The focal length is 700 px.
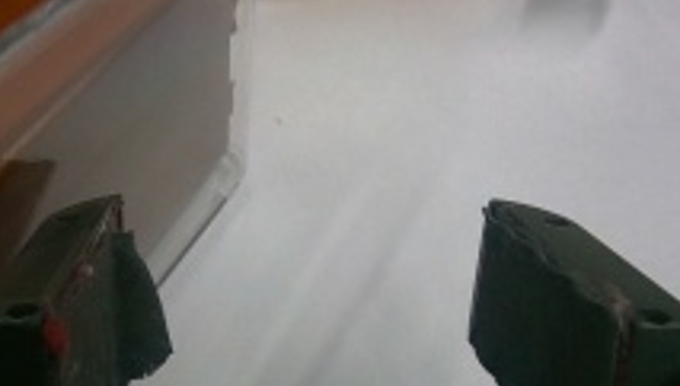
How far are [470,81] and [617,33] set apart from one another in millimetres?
53

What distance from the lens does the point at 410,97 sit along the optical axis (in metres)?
0.19

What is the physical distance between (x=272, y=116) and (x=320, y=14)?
4.7cm

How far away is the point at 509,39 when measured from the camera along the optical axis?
8.45 inches

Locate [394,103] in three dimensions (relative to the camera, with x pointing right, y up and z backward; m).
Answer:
(0.014, 0.024, -0.192)

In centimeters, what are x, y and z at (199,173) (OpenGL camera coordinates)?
(-3.1, 0.4, -14.8)

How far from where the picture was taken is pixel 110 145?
0.11 m

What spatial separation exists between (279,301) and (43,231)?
0.07 m

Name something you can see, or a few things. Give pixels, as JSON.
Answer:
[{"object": "clear plastic box", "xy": [90, 52]}]

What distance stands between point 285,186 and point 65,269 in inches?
3.93

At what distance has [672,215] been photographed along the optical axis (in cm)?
17.8

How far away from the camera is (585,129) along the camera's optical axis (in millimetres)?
194

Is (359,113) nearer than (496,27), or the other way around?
(359,113)

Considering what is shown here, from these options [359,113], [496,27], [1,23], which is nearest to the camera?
[1,23]

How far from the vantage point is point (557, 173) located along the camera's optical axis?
18.3cm

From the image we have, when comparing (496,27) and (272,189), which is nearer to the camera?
(272,189)

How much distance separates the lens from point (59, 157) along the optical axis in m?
0.10

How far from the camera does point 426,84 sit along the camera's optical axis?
0.20 metres
